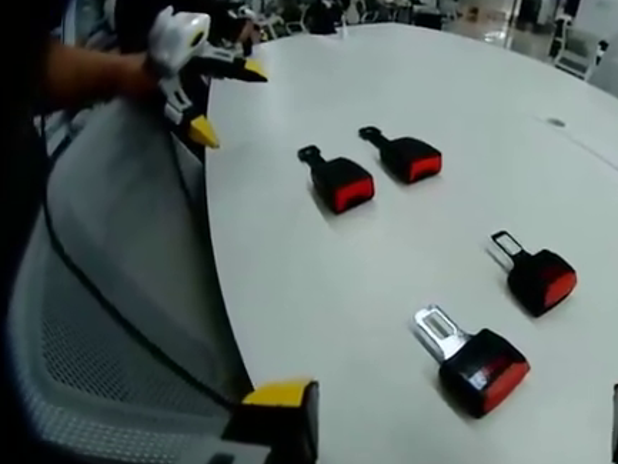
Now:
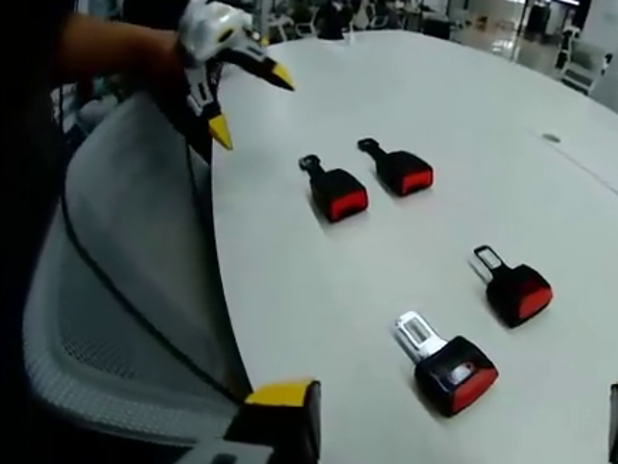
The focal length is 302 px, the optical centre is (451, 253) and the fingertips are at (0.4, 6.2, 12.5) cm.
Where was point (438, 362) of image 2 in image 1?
[465, 359]
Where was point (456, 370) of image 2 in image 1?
[485, 367]
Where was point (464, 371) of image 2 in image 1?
[494, 368]
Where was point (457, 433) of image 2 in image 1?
[486, 433]
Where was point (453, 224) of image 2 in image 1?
[465, 211]
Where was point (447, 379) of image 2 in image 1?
[476, 376]
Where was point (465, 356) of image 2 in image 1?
[495, 350]
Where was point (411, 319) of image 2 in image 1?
[431, 313]
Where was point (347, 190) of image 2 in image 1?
[352, 179]
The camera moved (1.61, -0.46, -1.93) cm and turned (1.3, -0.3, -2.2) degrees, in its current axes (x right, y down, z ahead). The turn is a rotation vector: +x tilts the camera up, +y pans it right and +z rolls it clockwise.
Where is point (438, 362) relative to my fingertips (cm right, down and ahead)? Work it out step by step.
Match in image 1: (465, 359)
Lens distortion: small
Corrected for the turn = (465, 359) rotated by (-1.3, 0.3, 2.2) degrees = (462, 367)
Shift in x = 462 - 438 = 24 px
Pixels from centre = 462 - 451 = 11 px
Depth = (focal length × move right - pixels from centre × move ahead) / shift = (302 × 1.61 - 11 × (-1.93)) / 24 = (486.22 - (-21.23)) / 24 = 507.45 / 24 = 21.1 cm
Right of the camera ≈ -0.9 cm
Down from the camera ≈ 8.0 cm
Offset = (right, down, depth) - fingertips = (-0.9, 8.0, 21.1) - (0.4, 6.2, 12.5) = (-1.3, 1.8, 8.6) cm
If I closed now, would that point be between the fingertips? no
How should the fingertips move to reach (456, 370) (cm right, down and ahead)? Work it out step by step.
Match in image 1: (485, 367)
Lens distortion: too large to triangulate
Depth ≈ 19.9 cm
Right of the camera ≈ 0.3 cm
Down from the camera ≈ 8.1 cm
Offset = (right, down, depth) - fingertips = (0.3, 8.1, 19.9) - (0.4, 6.2, 12.5) = (-0.1, 1.9, 7.4) cm
If I closed now, would that point be between the fingertips? no
